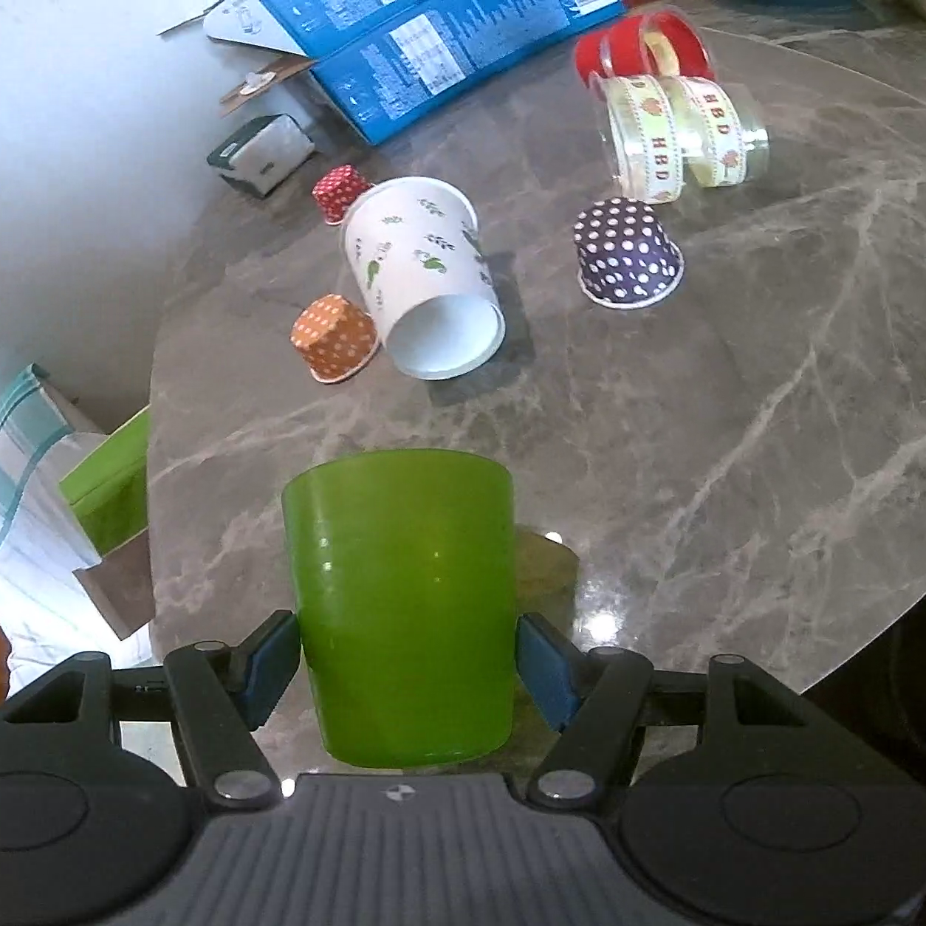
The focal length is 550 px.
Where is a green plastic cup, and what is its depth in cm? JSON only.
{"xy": [399, 541], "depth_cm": 11.9}
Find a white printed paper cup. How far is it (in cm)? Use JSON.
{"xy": [407, 235], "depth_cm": 22.1}
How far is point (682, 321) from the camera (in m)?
0.20
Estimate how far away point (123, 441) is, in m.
0.50
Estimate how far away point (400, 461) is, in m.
0.12
